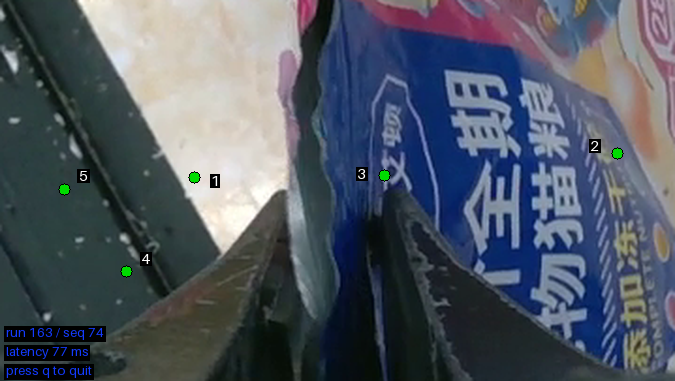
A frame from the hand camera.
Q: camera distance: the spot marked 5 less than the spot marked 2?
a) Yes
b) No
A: b)
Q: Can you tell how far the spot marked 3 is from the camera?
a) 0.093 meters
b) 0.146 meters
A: b)
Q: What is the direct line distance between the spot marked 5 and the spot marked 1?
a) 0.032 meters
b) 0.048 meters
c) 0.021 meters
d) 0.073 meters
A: d)
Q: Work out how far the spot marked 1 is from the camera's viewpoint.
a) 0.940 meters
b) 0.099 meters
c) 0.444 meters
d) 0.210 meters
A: c)
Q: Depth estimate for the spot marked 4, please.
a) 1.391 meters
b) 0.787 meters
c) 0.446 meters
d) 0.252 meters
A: c)
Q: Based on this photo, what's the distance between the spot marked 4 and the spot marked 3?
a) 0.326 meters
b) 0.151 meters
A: a)
